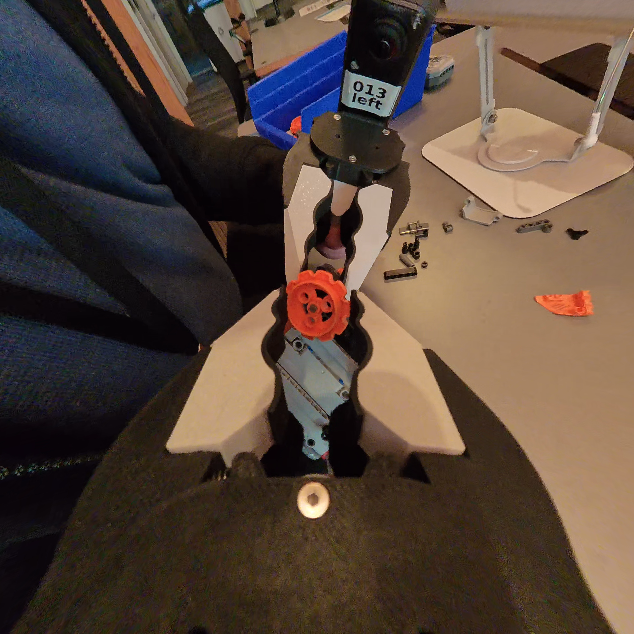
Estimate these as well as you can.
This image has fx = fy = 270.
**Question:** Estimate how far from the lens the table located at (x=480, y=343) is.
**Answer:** 267mm.

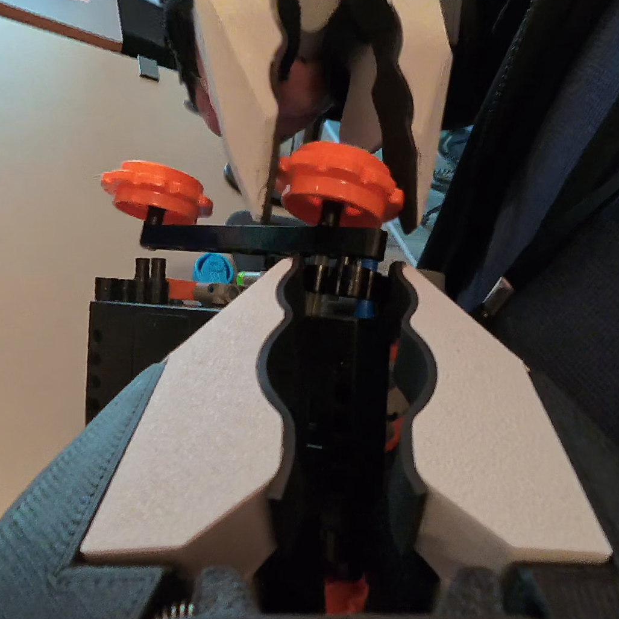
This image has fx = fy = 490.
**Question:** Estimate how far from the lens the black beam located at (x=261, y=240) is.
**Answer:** 141mm.

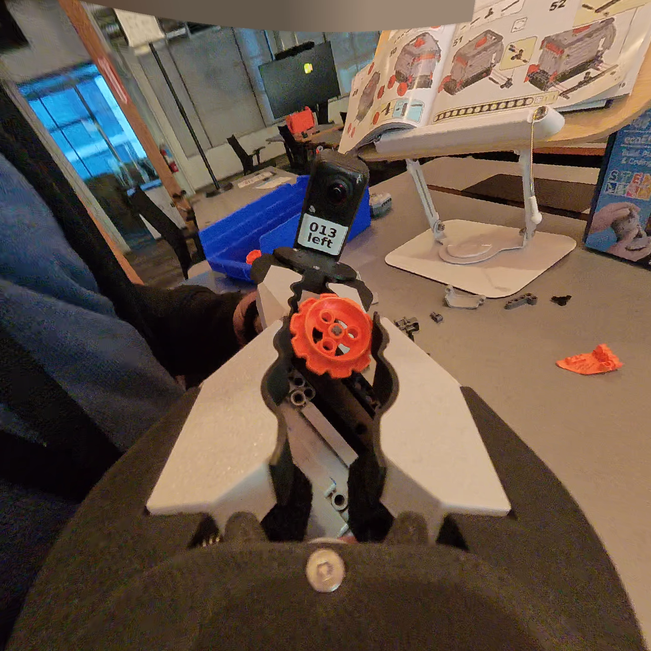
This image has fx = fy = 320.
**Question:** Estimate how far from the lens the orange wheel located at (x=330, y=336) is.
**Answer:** 135mm.

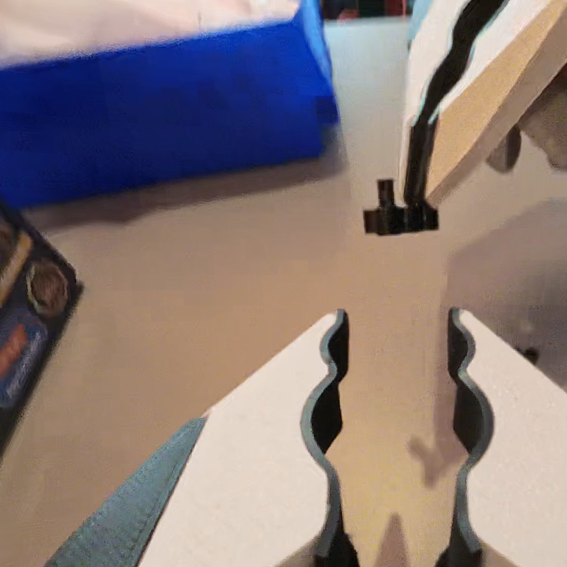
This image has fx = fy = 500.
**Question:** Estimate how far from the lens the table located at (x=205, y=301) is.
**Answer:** 344mm.

